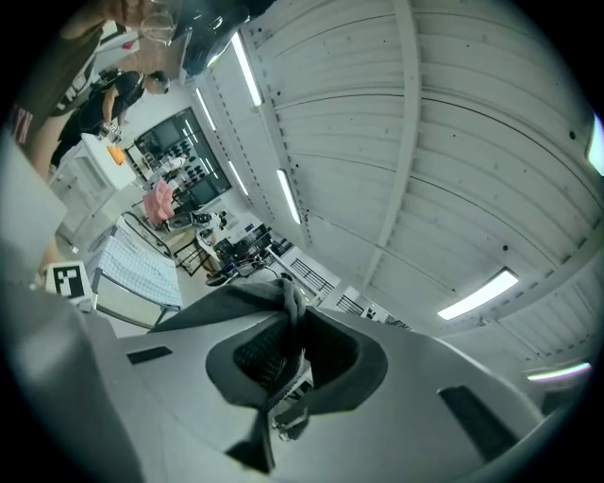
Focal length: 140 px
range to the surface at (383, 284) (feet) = 8.8
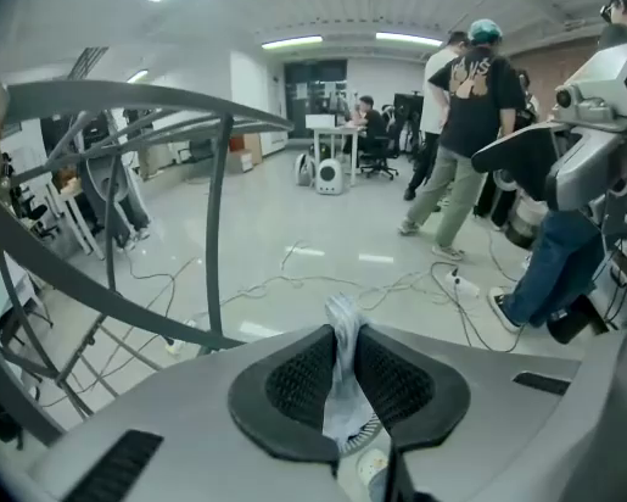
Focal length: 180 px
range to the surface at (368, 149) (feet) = 7.9
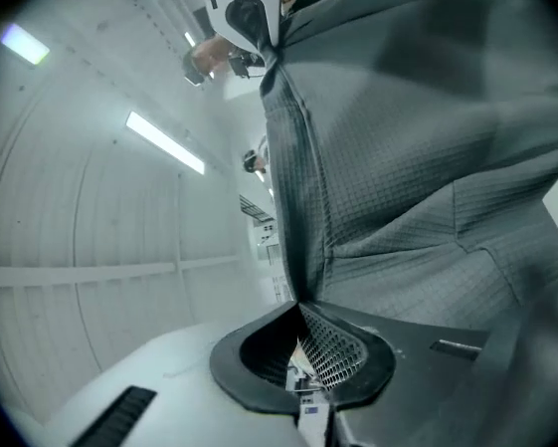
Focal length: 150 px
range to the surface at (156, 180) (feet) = 5.3
